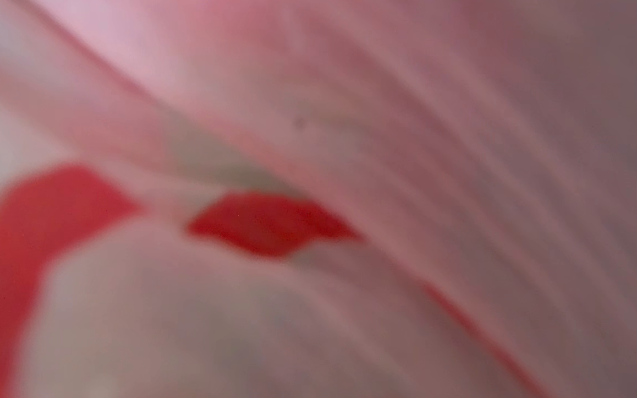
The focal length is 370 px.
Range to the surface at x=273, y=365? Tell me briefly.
The depth is 3 inches.
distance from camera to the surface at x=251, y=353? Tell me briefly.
The surface at x=251, y=353 sits about 4 inches away.
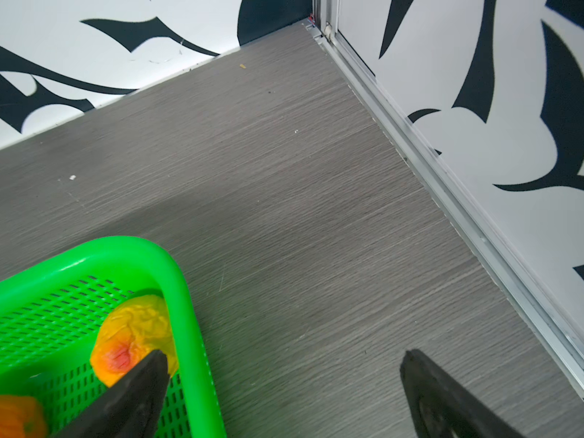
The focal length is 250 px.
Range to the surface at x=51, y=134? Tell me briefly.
The depth is 15 inches.
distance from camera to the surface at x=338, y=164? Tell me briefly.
The surface at x=338, y=164 sits about 12 inches away.
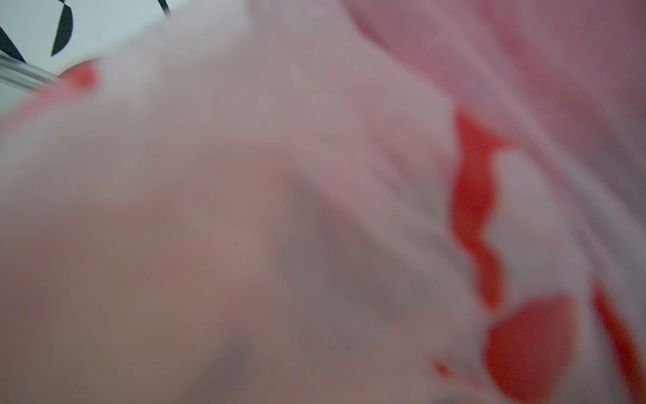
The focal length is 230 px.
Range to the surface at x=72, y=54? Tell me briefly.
The depth is 14 inches.
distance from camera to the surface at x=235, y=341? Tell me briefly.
The surface at x=235, y=341 sits about 6 inches away.
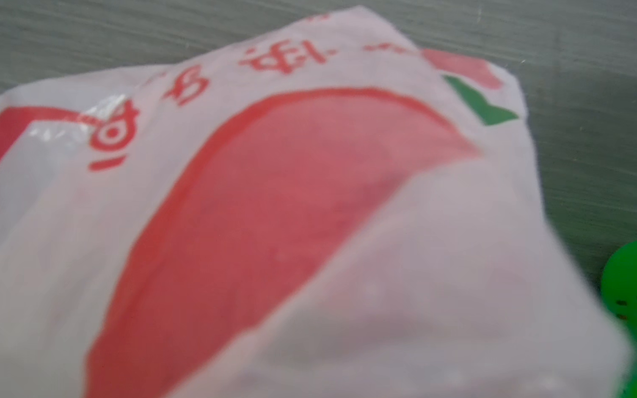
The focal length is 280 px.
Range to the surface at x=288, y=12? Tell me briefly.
The depth is 7 inches.
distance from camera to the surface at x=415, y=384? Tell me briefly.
The surface at x=415, y=384 sits about 4 inches away.
